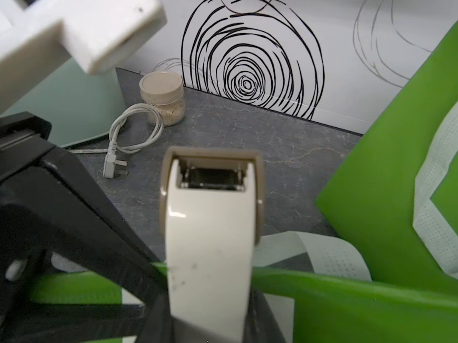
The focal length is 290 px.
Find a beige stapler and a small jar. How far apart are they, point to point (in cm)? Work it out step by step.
Beige stapler: pixel (211, 253), depth: about 6.9 cm
Small jar: pixel (161, 97), depth: about 49.7 cm
Offset in the image plane: about 12.7 cm
Depth offset = 49.7 - 6.9 = 42.8 cm
Straight-line distance = sqrt(offset in the image plane^2 + depth offset^2) = sqrt(12.7^2 + 42.8^2) = 44.6 cm
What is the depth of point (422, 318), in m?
0.103
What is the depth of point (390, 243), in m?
0.283
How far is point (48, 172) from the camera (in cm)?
10.8
